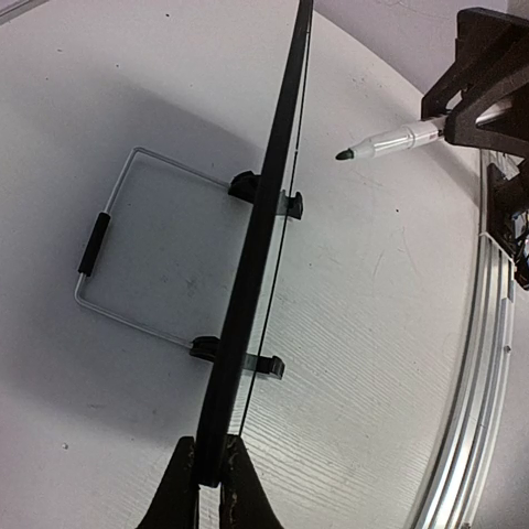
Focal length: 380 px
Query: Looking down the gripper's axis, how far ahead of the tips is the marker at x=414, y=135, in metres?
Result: 0.075 m.
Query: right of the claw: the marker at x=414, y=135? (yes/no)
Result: Yes.
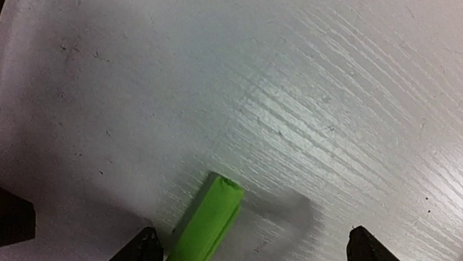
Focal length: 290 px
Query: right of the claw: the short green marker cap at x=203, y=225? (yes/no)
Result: No.
